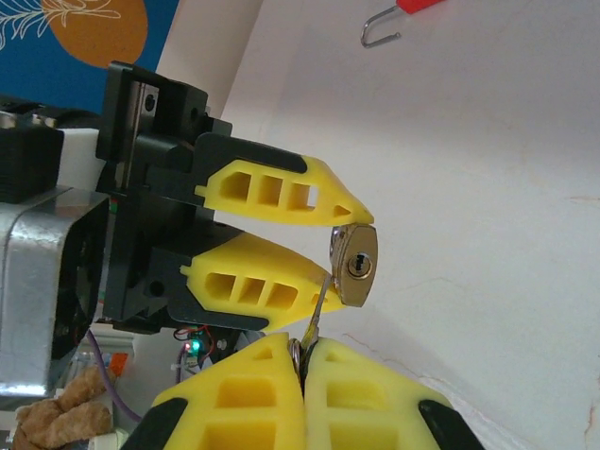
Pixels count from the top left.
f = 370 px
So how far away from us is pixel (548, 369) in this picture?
19.0 cm
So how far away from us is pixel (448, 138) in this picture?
27.6 cm
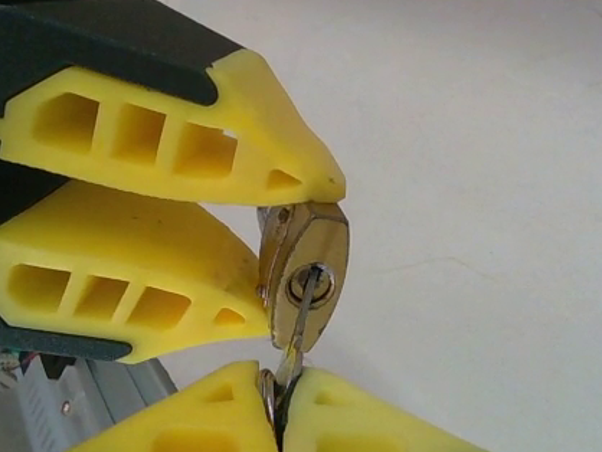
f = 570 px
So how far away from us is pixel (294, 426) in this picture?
7.3 cm
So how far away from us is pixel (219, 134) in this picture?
10.7 cm
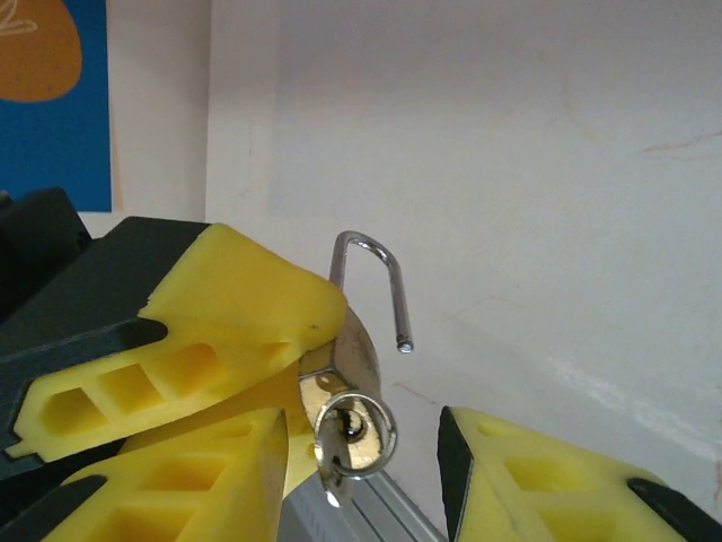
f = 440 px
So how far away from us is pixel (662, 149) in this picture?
14.9 cm
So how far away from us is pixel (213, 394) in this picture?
8.7 cm
